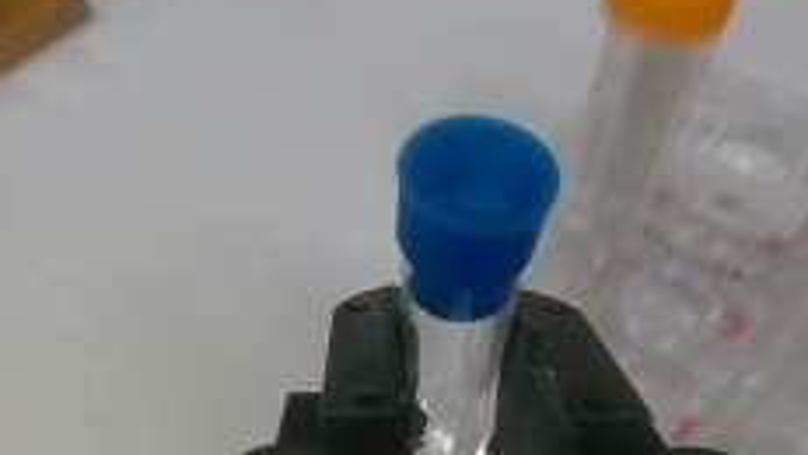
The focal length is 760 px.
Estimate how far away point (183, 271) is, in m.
0.235
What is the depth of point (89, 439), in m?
0.204
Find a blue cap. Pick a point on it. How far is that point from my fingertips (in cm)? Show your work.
Where the fingertips would meet: at (436, 358), depth ≈ 11.2 cm
Blue cap: at (477, 169), depth ≈ 6.6 cm
Ahead = object depth − fingertip depth = 6.6 − 11.2 = -4.6 cm
Right of the fingertips ≈ 0.0 cm
Down from the fingertips ≈ -1.9 cm
Total distance = √(ahead² + right² + down²) = √((-4.6)² + 0.0² + (-1.9)²) = 5.0 cm
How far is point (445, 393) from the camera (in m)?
0.089
